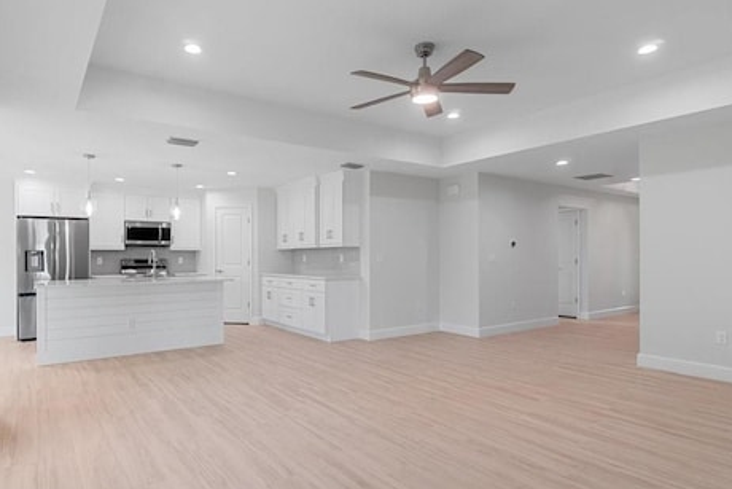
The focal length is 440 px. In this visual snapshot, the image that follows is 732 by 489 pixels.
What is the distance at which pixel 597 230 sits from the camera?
9.02m

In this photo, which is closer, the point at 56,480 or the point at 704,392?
the point at 56,480

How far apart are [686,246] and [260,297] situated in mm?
6201

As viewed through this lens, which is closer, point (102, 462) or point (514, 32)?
point (102, 462)

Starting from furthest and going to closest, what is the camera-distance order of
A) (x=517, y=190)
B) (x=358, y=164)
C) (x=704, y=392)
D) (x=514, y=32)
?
(x=517, y=190), (x=358, y=164), (x=704, y=392), (x=514, y=32)

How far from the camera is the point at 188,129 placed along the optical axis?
423 cm

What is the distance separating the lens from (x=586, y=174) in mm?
7251

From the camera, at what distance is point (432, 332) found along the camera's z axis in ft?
23.3

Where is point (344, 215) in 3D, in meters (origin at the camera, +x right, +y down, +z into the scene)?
(-0.34, -0.42, 6.56)

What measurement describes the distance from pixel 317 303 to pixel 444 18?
14.0ft

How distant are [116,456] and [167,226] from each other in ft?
19.7

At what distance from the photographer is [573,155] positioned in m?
5.86

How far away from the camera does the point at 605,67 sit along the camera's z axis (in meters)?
4.13

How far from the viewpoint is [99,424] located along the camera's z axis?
299 cm

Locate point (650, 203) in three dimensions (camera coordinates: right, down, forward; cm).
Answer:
(303, -43, 504)

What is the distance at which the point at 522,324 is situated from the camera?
739cm

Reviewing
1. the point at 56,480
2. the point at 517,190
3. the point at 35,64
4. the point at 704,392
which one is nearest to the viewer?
the point at 56,480

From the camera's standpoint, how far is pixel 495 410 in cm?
354

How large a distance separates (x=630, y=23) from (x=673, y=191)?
228cm

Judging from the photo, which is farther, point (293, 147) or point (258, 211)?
point (258, 211)

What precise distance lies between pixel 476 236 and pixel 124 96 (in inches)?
195

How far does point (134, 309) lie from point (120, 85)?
2716 millimetres

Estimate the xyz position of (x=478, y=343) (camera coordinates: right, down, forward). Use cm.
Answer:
(153, 138, 624)
